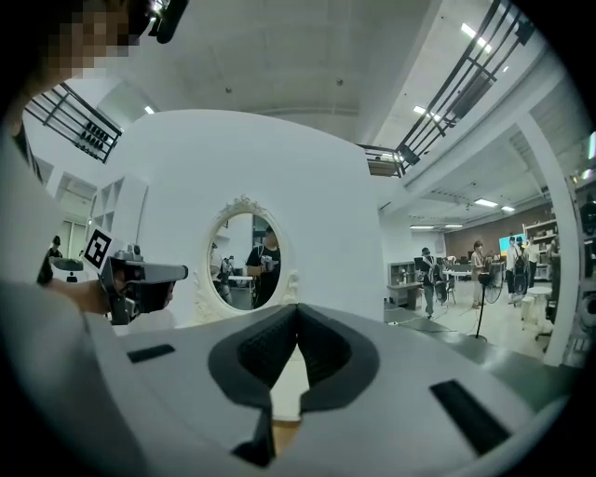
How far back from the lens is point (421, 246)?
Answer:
3.83 metres
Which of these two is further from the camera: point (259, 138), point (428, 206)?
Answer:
point (428, 206)
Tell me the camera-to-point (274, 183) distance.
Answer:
0.82 metres
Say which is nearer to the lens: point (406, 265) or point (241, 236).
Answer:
point (241, 236)
